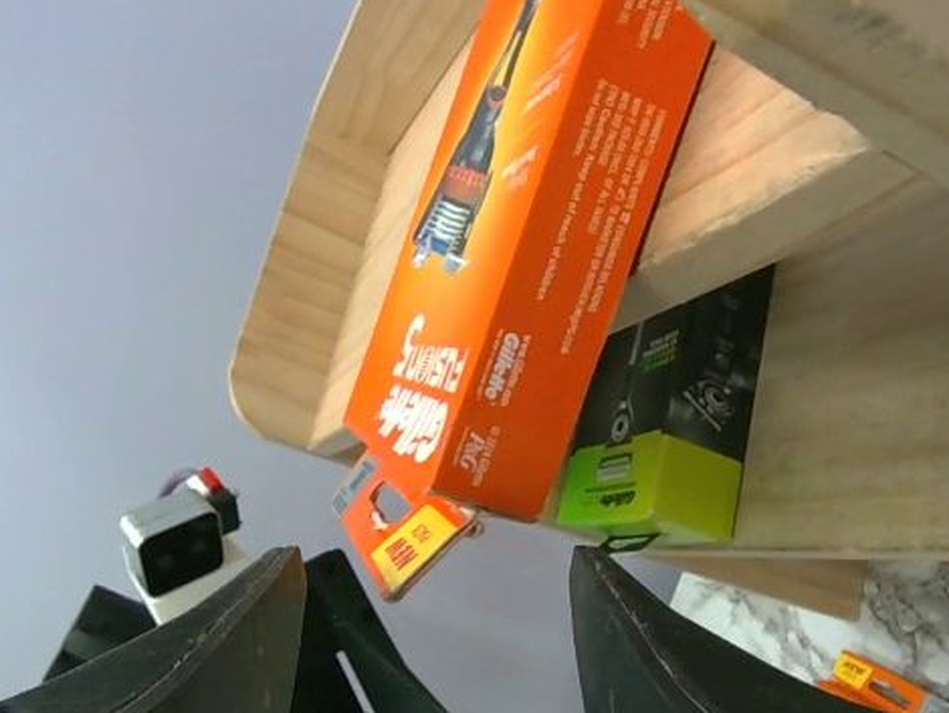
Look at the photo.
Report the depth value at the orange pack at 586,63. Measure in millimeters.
143 millimetres
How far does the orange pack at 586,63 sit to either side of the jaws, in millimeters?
right 28 millimetres
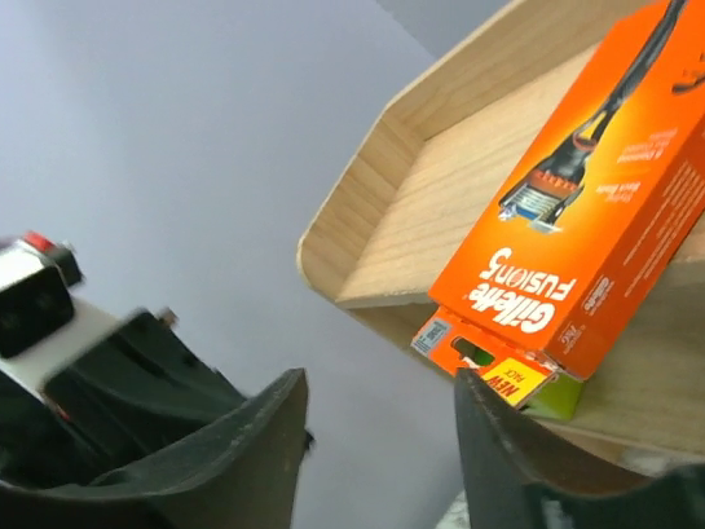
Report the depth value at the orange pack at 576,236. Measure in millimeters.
193 millimetres
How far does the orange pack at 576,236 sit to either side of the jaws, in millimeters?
right 73 millimetres
